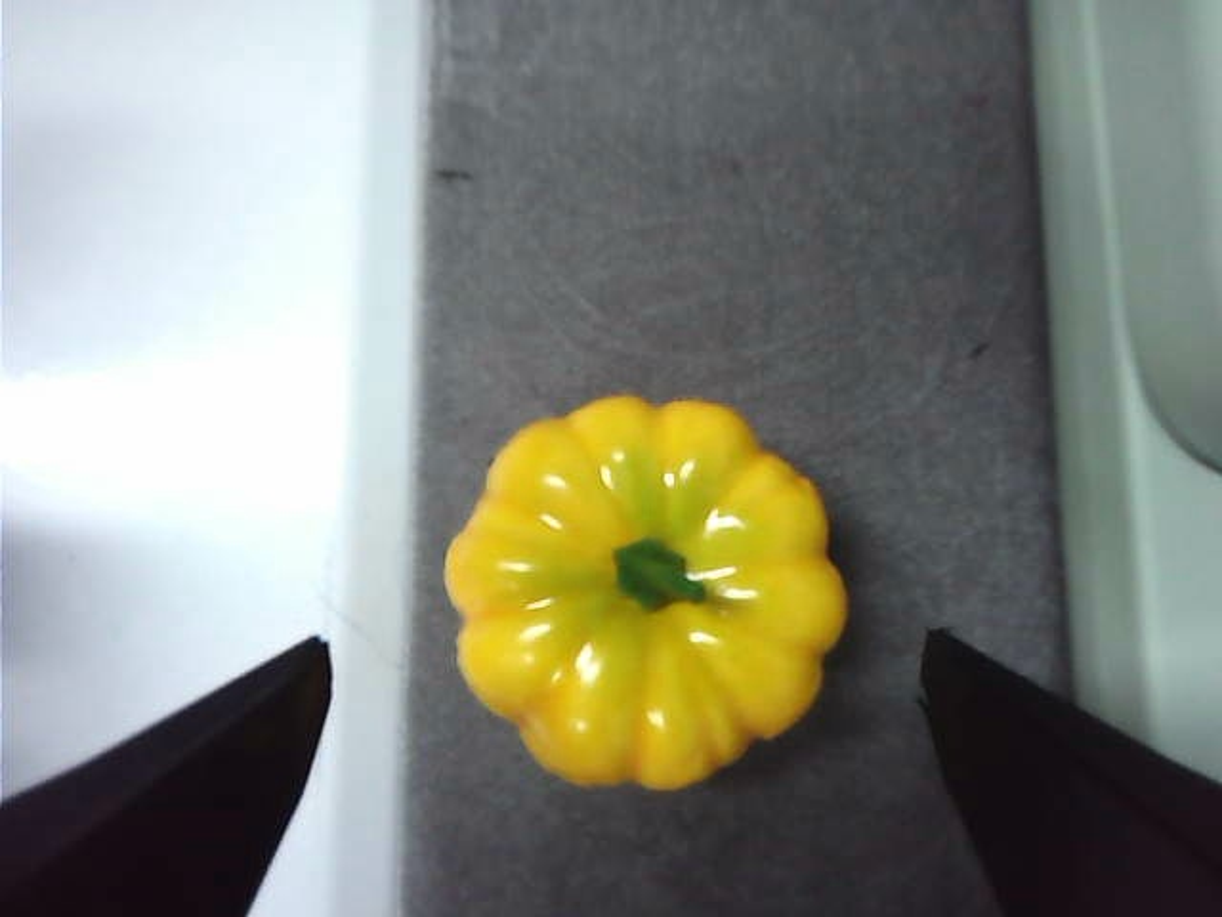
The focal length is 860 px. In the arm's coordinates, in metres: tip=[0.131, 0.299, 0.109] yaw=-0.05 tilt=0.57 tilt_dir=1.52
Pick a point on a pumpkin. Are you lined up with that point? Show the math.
Pumpkin: pixel (646, 597)
Where the gripper would land: (630, 656)
Error right in the image ≈ 0.003 m
Error up in the image ≈ 0.011 m
Image right, in the arm's axes = (cos(yaw), sin(yaw)) = (cos(-0.05), sin(-0.05)) = (0.999, -0.050)
Image up, in the arm's axes = (-sin(yaw), cos(yaw)) = (0.050, 0.999)
Move = error right * image right + error up * image up = 0.003 * (0.999, -0.050) + 0.011 * (0.050, 0.999) = (0.004, 0.011) m
Target = tip + move = (0.131, 0.299) + (0.004, 0.011) = (0.135, 0.310) m
Distance to move = sqrt(0.004^2 + 0.011^2) = 0.012 m
Lined up (within 0.02 m)? 0.012 < 0.02, so yes
